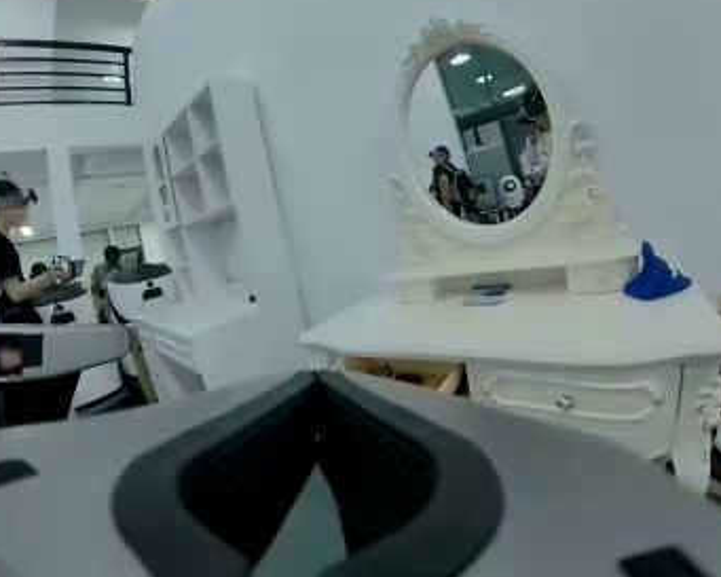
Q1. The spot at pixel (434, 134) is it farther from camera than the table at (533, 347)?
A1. Yes

